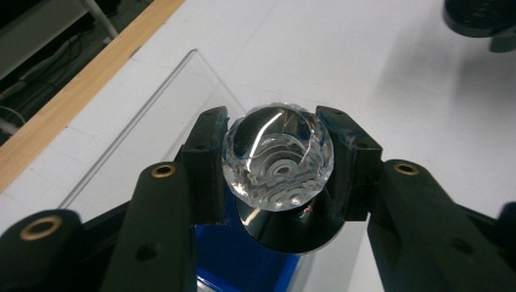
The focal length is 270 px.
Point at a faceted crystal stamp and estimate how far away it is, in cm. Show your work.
Position in the image: (278, 157)
Endpoints: (223, 157), (334, 157)
Size in the image = 334 − 223 = 111 px
Actual size ≈ 3.8 cm
Depth = focal length × actual size ÷ size in the image = 270 × 3.8 ÷ 111 = 9.2 cm
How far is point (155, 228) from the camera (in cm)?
5.8
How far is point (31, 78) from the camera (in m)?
1.499
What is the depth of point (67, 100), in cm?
36.7
